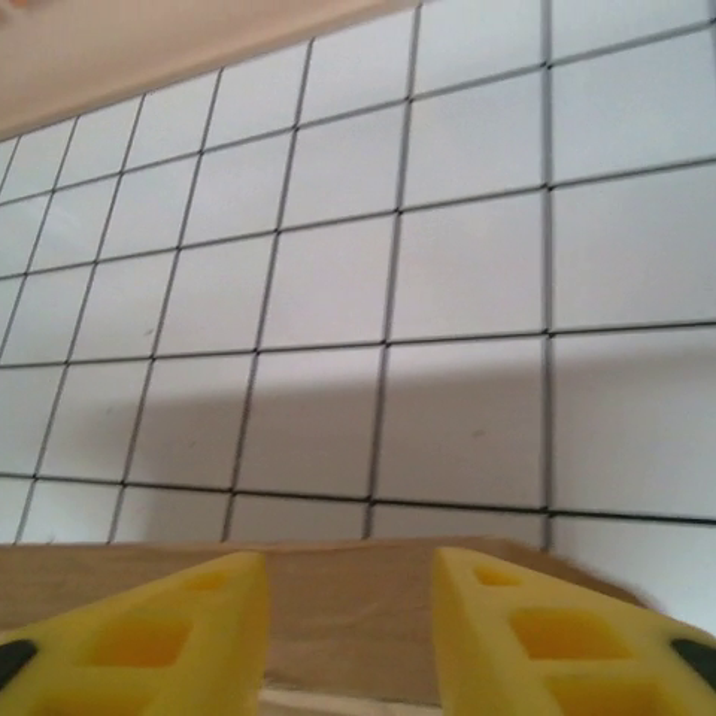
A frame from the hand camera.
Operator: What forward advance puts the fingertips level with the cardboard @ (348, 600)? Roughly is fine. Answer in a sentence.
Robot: The cardboard @ (348, 600) lies ahead of the gripper tips, along the gripper axis, by 2 in.
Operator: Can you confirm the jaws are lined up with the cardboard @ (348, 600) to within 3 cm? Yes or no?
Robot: No
